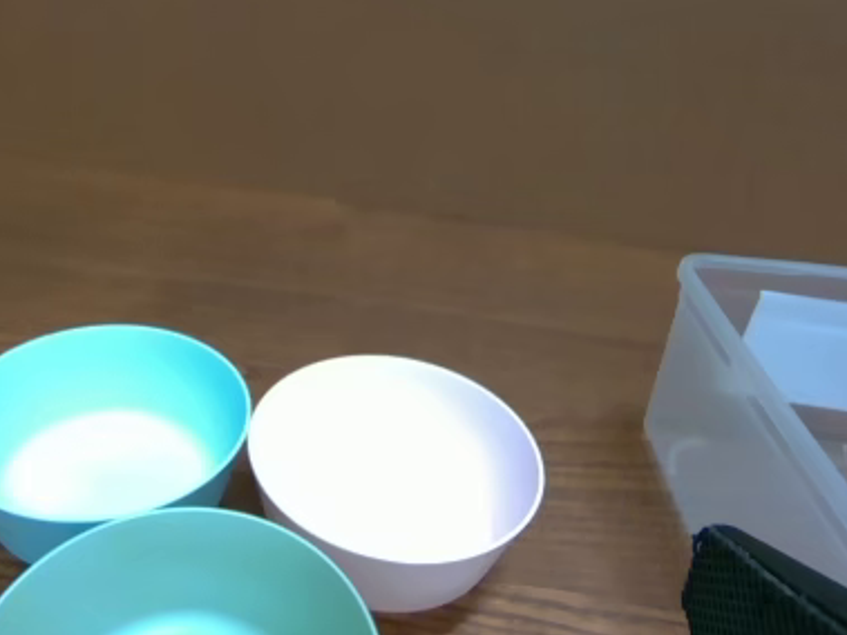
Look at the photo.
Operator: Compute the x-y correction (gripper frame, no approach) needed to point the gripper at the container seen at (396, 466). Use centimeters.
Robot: To center the container seen at (396, 466) on the tool axis, the gripper moves 2.8 cm right and 15.1 cm down.
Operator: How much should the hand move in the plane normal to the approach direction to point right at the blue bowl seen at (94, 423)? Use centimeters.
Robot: The alignment correction needed for the blue bowl seen at (94, 423) in the gripper's own frame is 11.6 cm left and 13.7 cm down.
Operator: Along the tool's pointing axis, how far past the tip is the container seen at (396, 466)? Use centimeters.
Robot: 20.1 cm more.
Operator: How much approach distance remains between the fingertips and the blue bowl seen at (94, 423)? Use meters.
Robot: Estimated 0.213 m.
